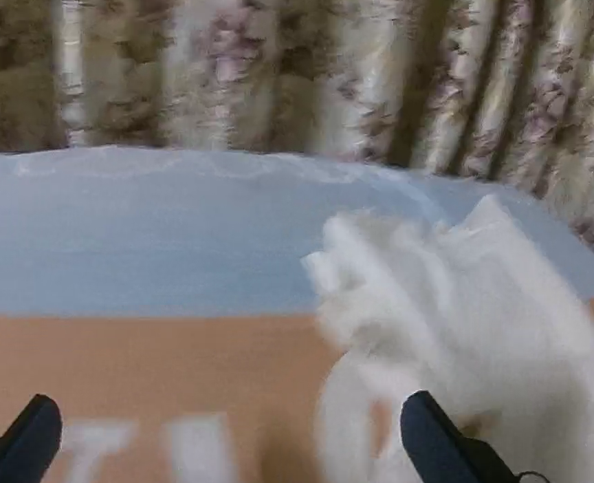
Looking at this photo, what's the depth of the surface at (285, 3)? Tell me briefly.
Answer:
I'd say 55.9 centimetres.
Depth-wise, how much farther is the surface at (67, 93) than the surface at (121, 312)? Tell me briefly.
Answer:
by 28.8 centimetres
How far back from the lens is the surface at (194, 441)? Tell me briefly.
Answer:
The depth is 18.1 centimetres.
From where the camera stands, is the surface at (318, 455) or the surface at (155, 95) closer? Tell me briefly.
Answer:
It's the surface at (318, 455).
Estimate the camera's range to the surface at (159, 236). Tell me briefly.
Answer:
30.3 centimetres or so.
